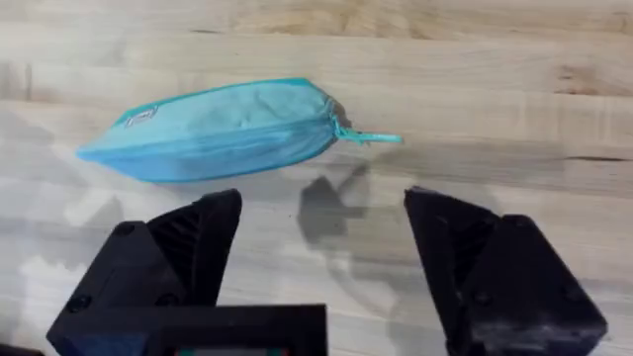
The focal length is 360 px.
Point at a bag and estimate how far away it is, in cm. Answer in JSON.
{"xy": [249, 128], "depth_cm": 29.1}
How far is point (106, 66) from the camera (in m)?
0.41
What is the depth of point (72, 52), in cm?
41.2
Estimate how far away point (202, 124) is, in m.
0.30
